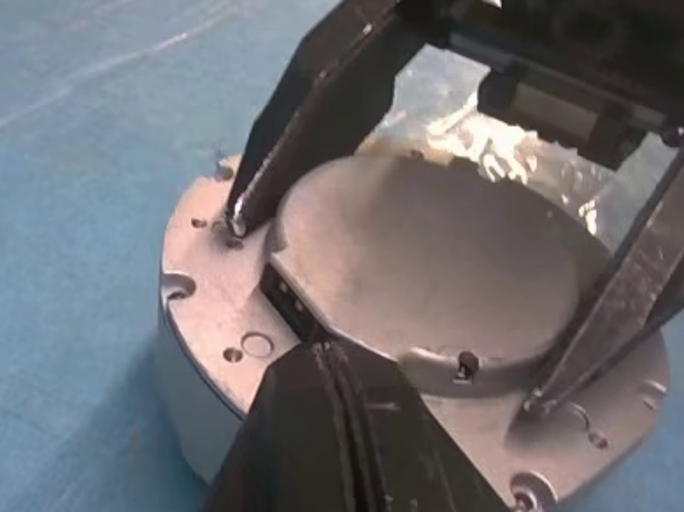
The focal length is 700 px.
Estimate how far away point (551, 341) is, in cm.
10.7
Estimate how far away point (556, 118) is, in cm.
14.3
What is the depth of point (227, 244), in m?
0.124
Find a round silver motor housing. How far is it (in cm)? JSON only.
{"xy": [456, 274], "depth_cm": 11.5}
